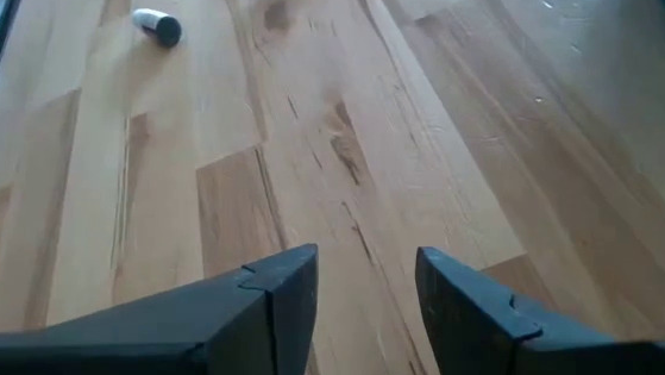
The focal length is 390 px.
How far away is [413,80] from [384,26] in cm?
4.8

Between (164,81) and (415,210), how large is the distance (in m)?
0.196

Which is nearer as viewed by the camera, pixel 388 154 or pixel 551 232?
pixel 551 232

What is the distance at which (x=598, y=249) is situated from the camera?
0.462ft

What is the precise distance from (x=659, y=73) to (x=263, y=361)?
204 mm

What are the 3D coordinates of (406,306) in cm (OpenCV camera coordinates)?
(2.9, 4.7, 15.0)

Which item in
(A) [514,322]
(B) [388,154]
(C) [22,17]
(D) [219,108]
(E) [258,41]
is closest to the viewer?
(A) [514,322]

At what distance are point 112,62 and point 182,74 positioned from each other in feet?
0.249

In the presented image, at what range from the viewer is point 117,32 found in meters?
0.314

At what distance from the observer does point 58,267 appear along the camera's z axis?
0.690ft

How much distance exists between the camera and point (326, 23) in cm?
24.6

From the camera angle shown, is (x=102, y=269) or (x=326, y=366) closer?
(x=326, y=366)

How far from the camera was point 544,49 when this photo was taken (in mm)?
190

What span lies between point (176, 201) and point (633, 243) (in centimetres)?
20.7

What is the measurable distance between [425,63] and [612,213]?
0.373 ft

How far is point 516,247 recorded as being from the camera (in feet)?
0.490

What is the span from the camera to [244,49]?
0.841 feet

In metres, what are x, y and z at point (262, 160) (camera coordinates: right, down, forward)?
(-0.037, -0.014, 0.206)

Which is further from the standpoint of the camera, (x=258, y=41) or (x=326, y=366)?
(x=258, y=41)

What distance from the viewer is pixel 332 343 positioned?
0.152 m

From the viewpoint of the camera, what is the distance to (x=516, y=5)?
0.209m

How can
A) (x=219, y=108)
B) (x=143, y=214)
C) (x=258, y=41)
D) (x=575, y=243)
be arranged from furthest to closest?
1. (x=258, y=41)
2. (x=219, y=108)
3. (x=143, y=214)
4. (x=575, y=243)

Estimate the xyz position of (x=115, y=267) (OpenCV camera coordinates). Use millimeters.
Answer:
(-113, 42, 200)
